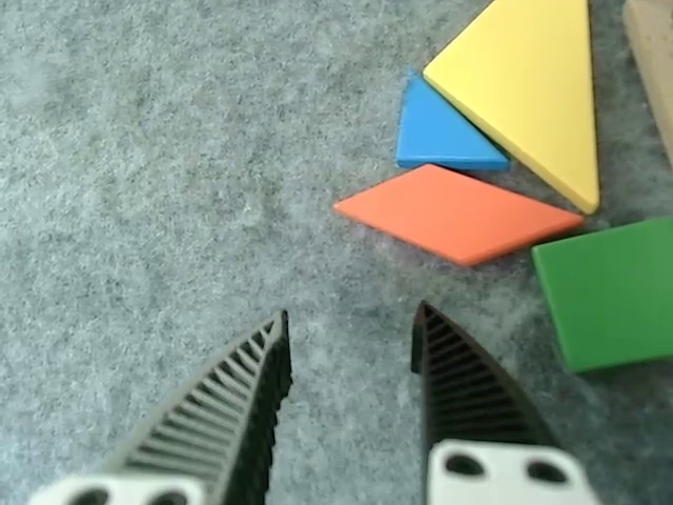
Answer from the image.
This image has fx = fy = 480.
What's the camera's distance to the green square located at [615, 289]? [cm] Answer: 11cm
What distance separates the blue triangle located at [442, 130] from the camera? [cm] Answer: 14cm
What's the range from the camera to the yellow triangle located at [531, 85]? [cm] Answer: 13cm
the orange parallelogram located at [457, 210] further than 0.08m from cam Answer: yes
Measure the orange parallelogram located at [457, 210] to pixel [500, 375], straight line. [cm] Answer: 5cm
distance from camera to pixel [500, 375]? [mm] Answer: 98mm
